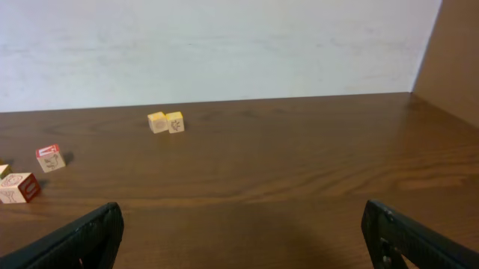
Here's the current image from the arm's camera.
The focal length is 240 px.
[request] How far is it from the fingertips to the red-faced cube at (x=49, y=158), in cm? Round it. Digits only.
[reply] 40
